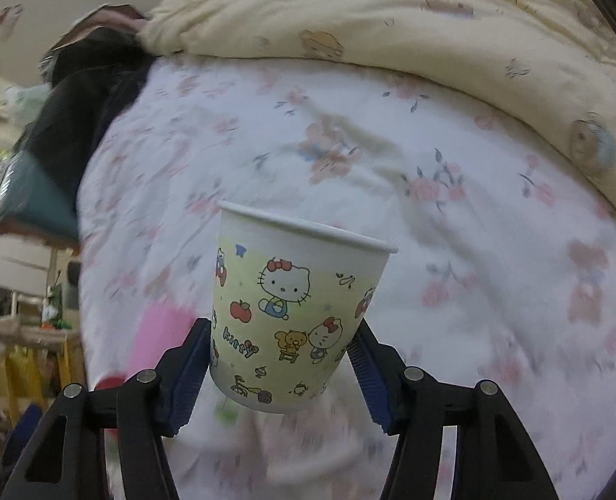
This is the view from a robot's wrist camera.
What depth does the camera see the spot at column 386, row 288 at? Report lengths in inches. approx. 7.9 inches
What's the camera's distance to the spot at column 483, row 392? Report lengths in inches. approx. 2.5 inches
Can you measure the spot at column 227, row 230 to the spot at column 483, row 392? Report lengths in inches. approx. 3.8 inches
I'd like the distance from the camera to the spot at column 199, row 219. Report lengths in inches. approx. 11.4 inches
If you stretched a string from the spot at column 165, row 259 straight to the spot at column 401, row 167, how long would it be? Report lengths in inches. approx. 10.9 inches
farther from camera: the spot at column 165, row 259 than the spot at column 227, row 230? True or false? true
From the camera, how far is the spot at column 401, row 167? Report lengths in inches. approx. 8.1 inches
